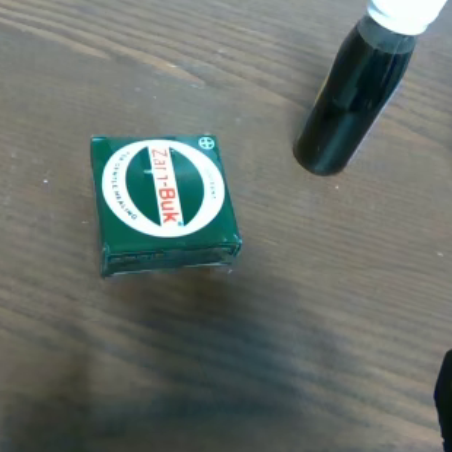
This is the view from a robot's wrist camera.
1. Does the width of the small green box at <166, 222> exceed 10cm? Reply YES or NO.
NO
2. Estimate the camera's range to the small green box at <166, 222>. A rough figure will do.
21cm
